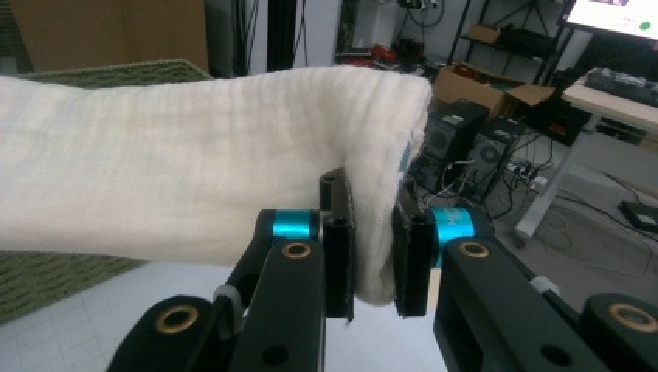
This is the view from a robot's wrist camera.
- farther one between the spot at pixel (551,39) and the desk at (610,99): the spot at pixel (551,39)
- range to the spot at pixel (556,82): 2.30 meters
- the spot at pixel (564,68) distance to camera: 2.50 meters
